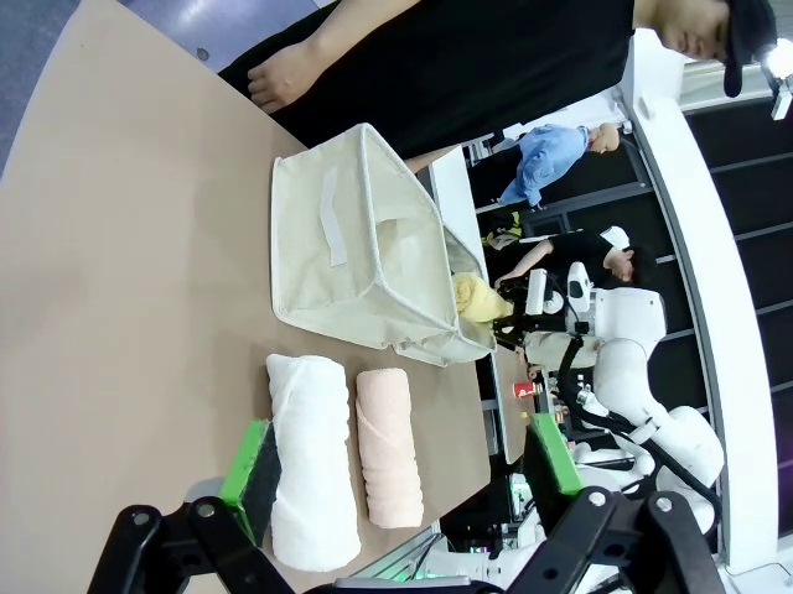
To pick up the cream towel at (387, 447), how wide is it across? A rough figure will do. 7 centimeters.
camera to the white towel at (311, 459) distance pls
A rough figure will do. 39 centimeters.
